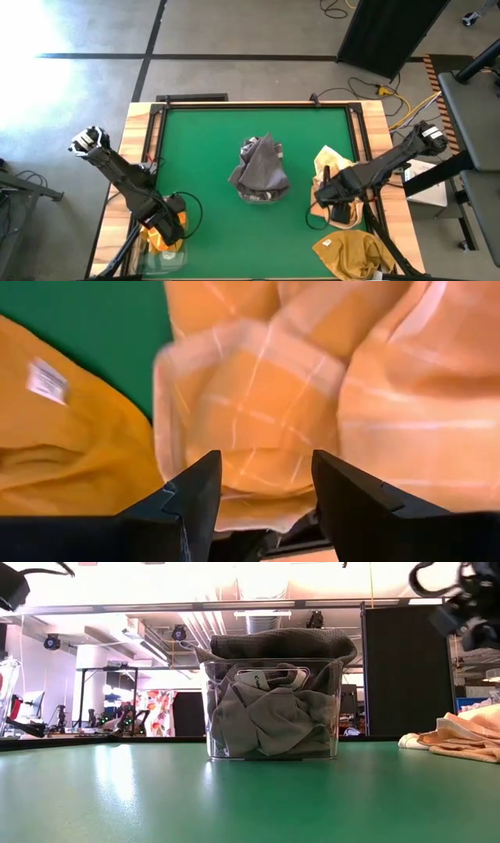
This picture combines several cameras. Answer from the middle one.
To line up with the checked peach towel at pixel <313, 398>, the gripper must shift right.
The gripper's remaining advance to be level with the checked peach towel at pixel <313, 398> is six centimetres.
